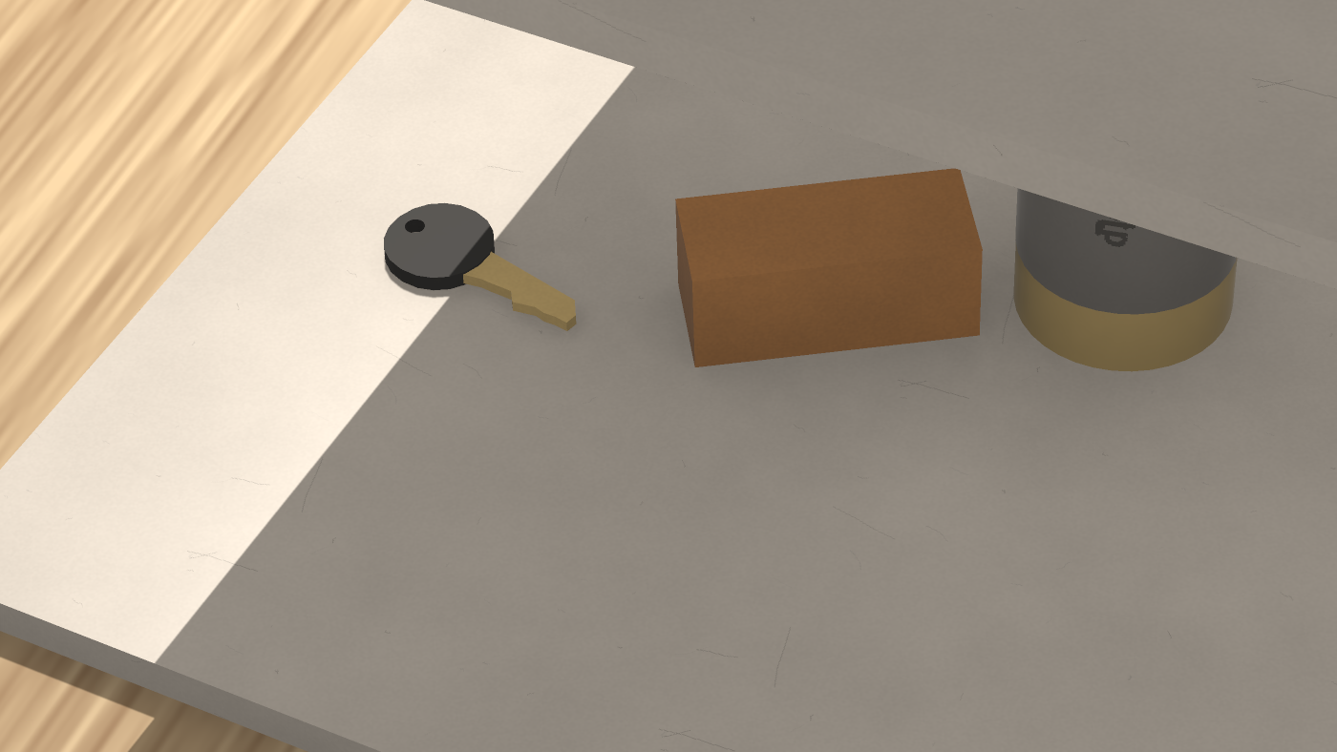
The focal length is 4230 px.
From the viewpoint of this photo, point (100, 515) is 78 centimetres away.
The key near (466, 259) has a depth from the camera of 82 centimetres.
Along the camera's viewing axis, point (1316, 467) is 78 centimetres out.
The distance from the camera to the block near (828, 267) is 79 centimetres.
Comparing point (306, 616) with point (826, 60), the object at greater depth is point (306, 616).
